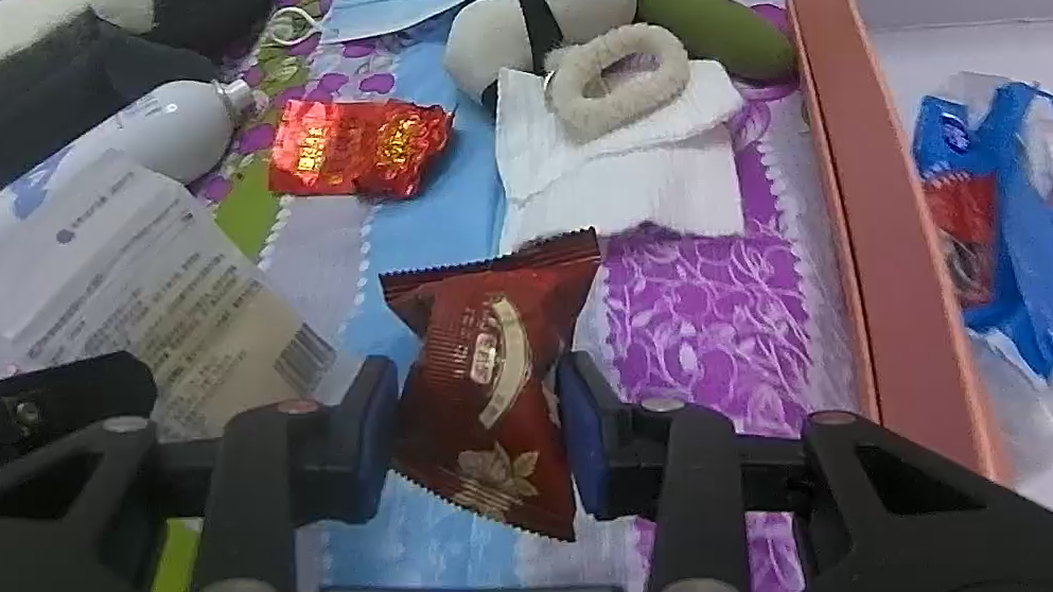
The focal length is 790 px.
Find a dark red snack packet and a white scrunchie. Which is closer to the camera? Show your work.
Dark red snack packet: pixel (495, 378), depth: about 14.7 cm
White scrunchie: pixel (615, 65), depth: about 38.7 cm
Comparison: 14.7 < 38.7
Closer: dark red snack packet
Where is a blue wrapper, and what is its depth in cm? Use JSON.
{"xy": [1031, 208], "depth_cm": 23.9}
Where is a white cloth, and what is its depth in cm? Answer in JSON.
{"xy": [618, 154], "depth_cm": 34.8}
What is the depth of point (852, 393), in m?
0.26
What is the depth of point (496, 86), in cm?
39.7
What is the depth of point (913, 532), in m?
0.07
